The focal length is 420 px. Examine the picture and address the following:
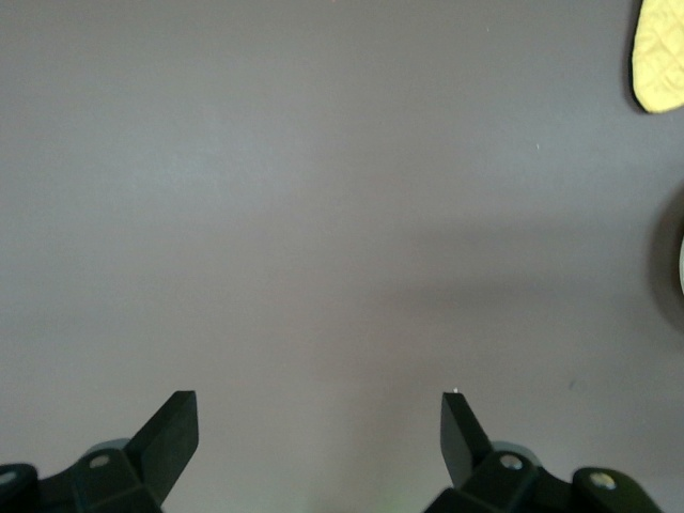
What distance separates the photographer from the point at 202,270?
634 mm

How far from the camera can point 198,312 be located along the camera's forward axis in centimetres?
64.5

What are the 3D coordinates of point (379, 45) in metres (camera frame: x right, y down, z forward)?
(0.049, -0.304, 0.580)

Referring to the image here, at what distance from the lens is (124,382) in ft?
2.18

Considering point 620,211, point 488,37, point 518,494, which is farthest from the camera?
point 620,211

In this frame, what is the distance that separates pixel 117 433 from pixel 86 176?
416 millimetres

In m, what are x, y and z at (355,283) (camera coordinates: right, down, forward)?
(0.015, 0.035, 0.636)

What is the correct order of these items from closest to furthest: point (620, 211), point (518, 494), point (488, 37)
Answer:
1. point (518, 494)
2. point (488, 37)
3. point (620, 211)

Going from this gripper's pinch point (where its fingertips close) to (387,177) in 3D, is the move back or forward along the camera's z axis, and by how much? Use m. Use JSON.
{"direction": "forward", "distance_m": 0.446}

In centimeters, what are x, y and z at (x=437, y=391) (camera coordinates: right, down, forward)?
(14.9, 21.0, 66.5)

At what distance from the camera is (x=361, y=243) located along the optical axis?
0.63m

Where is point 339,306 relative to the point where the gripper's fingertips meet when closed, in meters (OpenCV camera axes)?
(0.001, 0.007, 0.478)

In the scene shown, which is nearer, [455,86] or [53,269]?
[455,86]

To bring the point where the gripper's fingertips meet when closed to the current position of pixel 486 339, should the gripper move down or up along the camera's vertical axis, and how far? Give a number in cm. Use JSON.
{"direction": "down", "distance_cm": 6.1}

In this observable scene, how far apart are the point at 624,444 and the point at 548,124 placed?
1.756 ft

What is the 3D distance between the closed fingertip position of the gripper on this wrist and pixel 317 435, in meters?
0.56

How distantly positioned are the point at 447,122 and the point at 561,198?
0.21 meters

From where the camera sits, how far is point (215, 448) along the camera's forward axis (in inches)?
26.88

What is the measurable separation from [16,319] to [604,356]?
934 millimetres

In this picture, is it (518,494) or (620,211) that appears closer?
(518,494)

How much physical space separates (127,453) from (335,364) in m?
0.56

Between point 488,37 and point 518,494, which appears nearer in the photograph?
point 518,494

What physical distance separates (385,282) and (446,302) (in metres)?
0.10

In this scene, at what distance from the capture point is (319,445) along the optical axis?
681 millimetres

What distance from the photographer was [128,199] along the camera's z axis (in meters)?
0.62

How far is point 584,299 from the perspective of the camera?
64.0cm

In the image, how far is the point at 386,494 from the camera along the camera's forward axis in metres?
0.70
